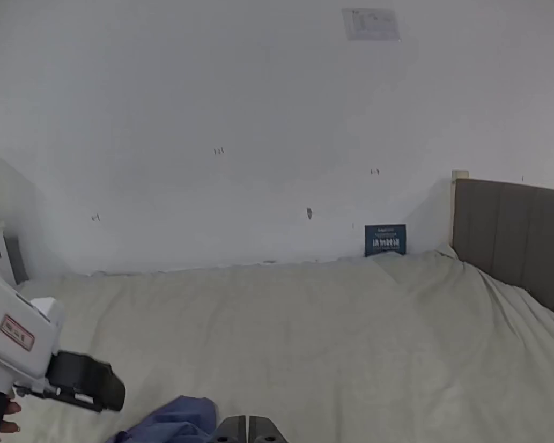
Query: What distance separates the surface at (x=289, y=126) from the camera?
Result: about 46.3 in
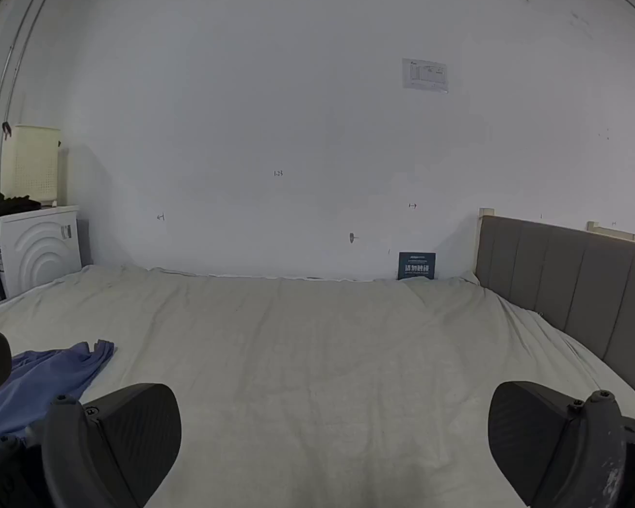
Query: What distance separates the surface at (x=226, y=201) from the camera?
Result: about 48.8 in
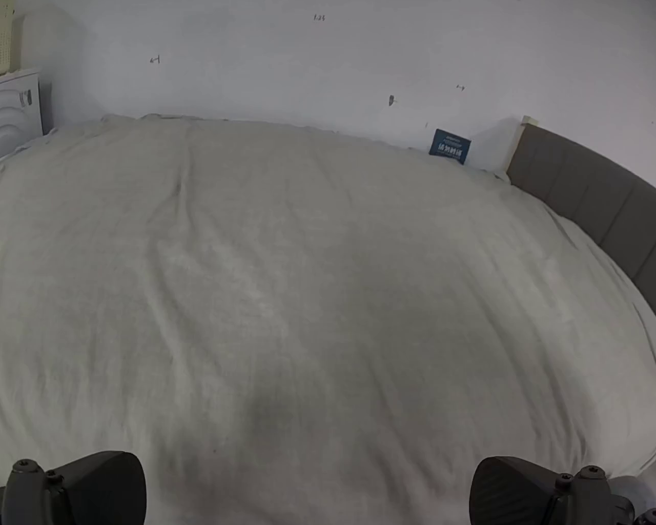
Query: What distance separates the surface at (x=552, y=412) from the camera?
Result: about 8.1 in
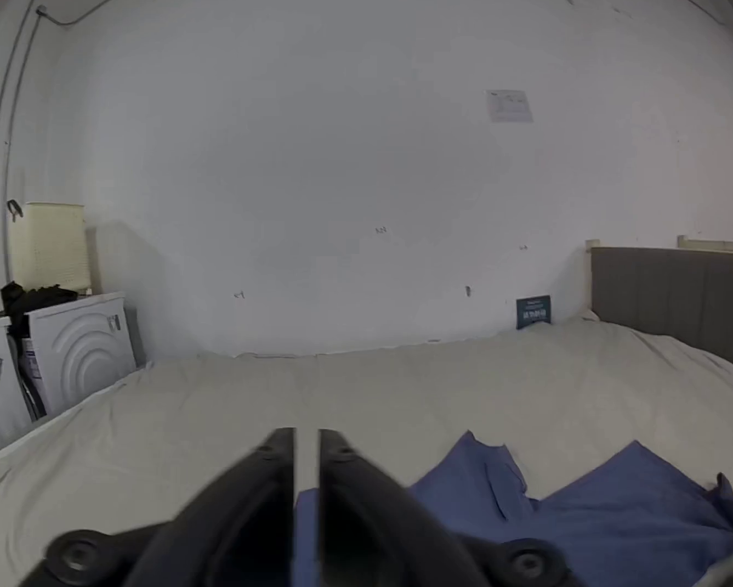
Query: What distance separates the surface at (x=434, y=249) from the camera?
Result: about 49.4 in
